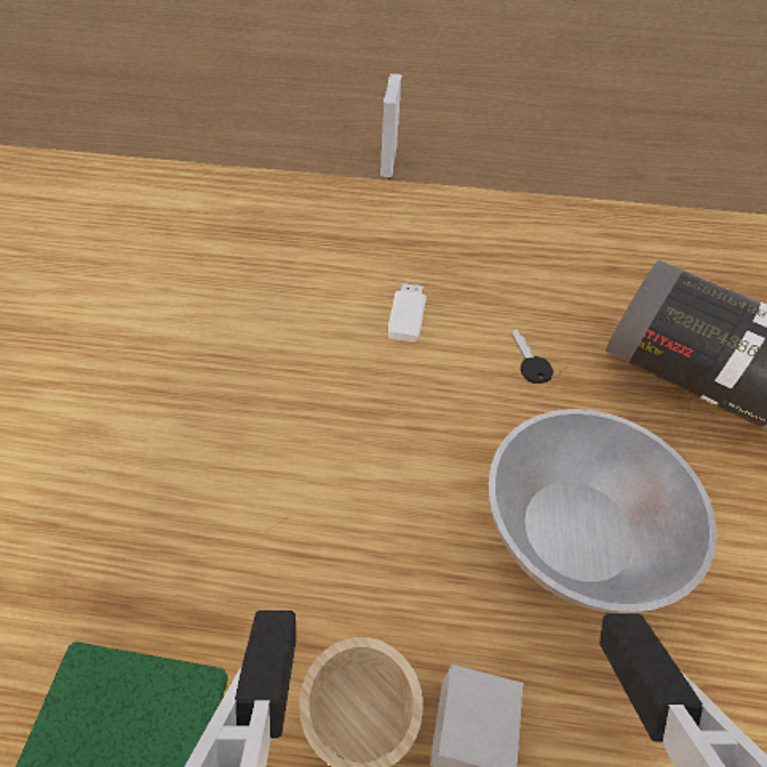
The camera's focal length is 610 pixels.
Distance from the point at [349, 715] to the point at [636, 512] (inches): 6.8 in
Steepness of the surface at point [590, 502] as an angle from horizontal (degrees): 0°
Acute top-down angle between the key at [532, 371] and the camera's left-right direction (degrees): 74°
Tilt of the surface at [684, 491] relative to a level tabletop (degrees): 73°
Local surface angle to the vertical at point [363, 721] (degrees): 90°
